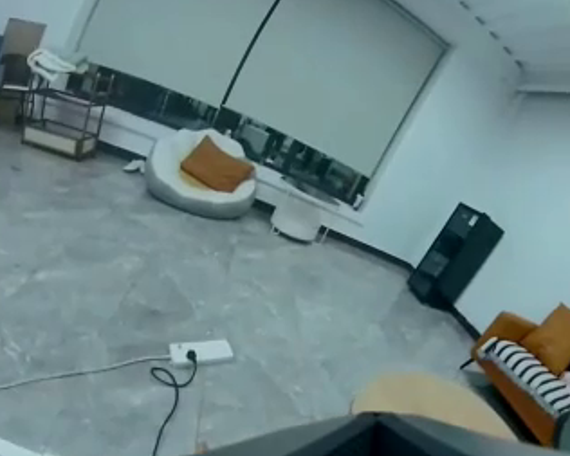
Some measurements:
how far away is the surface at (444, 78) from the camera in this shot
(in metres) Tell me briefly.
Around 2.50 m.
For the surface at (289, 354) and the surface at (161, 132), which is farther from the camera? Answer in a sentence.
The surface at (161, 132) is the more distant one.
Please tell me the depth of the surface at (464, 76) as seen from the camera. (in metres) Tell me briefly.
2.46 m or so.
what's the real distance the surface at (563, 328) to the surface at (276, 312)
(in metres) Tell me briefly.
1.87 m
